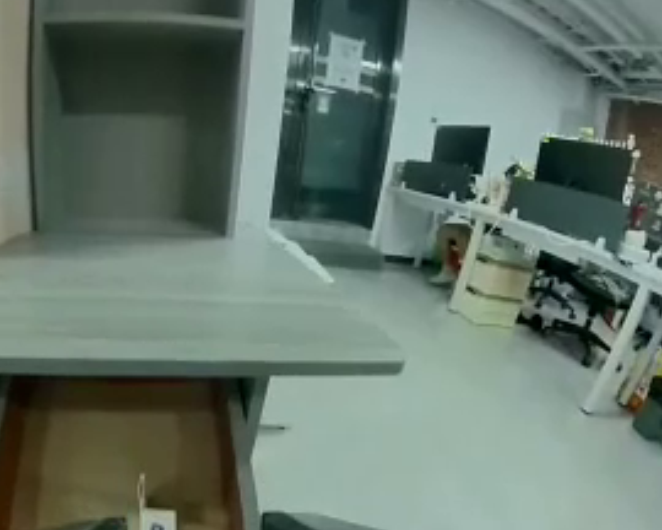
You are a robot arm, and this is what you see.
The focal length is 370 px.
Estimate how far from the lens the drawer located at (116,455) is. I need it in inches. 9.5 inches
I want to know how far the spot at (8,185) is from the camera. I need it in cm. 32.5 centimetres
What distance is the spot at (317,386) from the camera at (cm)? 153.1 centimetres
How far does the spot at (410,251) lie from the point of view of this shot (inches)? 171.6 inches
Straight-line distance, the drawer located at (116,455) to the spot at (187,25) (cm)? 49.5 centimetres
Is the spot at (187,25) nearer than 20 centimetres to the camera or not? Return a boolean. false
